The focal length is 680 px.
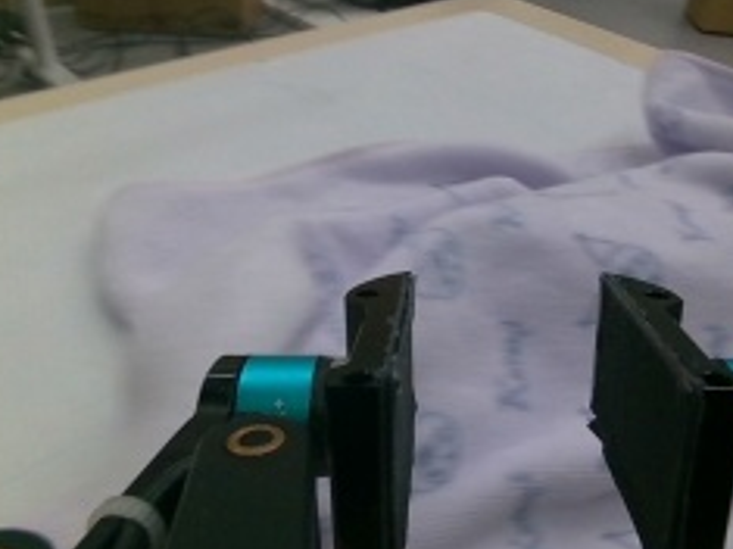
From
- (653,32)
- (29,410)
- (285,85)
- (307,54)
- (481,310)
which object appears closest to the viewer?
(481,310)

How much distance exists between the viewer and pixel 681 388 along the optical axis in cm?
6.9

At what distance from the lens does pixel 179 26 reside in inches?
86.71

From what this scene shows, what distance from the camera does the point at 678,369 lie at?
0.071 metres

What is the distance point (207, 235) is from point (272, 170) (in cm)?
6.6

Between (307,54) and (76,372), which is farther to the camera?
(307,54)

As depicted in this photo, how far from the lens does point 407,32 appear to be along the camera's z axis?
18.31 inches

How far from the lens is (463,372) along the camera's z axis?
181mm

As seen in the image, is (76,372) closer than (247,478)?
No

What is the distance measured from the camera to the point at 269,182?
0.289 meters

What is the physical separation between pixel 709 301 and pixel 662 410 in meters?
0.112

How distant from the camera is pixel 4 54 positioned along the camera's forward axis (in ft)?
6.523

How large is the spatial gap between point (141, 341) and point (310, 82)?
22.6 cm

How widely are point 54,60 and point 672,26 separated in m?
2.092

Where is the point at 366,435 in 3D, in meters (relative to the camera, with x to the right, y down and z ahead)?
(0.000, 0.017, 0.072)

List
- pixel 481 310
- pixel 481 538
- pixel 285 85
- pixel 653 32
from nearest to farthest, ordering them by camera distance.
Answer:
pixel 481 538 < pixel 481 310 < pixel 285 85 < pixel 653 32

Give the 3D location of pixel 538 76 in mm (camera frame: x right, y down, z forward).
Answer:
(107, -123, 416)

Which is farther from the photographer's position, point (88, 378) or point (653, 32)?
point (653, 32)

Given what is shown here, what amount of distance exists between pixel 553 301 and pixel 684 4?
3.021m

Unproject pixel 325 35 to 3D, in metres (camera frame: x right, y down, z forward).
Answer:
(-0.027, -0.166, 0.485)

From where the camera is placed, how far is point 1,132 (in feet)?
1.106

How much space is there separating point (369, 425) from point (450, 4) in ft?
1.896

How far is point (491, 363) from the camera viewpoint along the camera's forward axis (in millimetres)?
180
